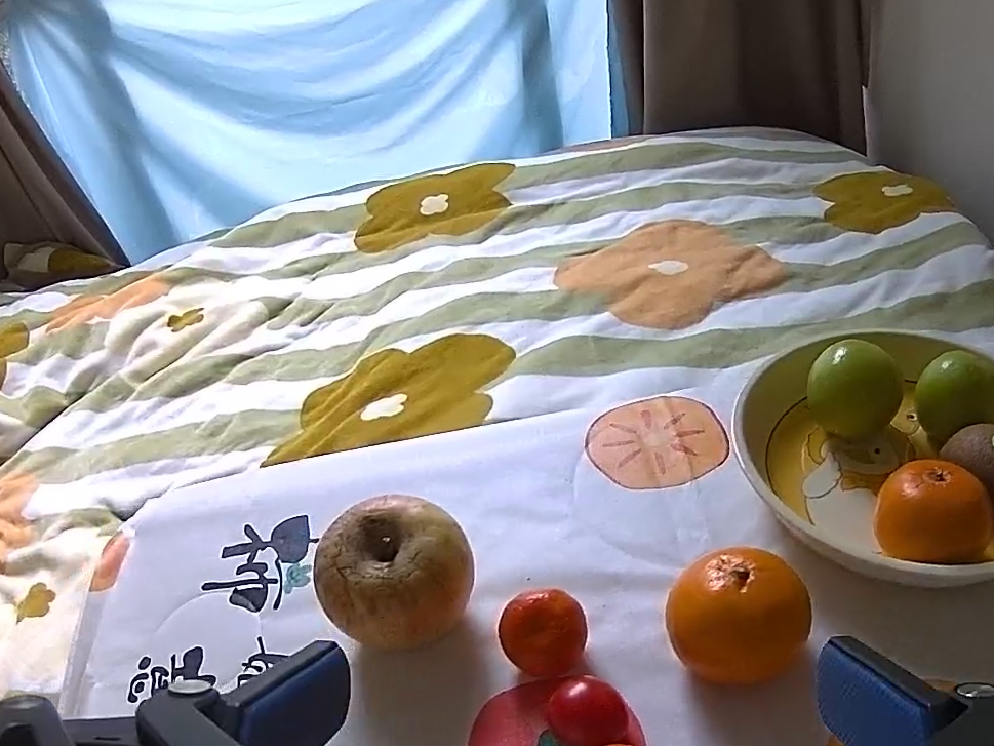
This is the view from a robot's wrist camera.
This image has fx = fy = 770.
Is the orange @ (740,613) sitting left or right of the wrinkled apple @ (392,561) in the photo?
right
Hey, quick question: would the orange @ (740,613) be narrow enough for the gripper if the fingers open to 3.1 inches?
yes
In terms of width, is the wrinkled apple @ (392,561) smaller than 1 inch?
no
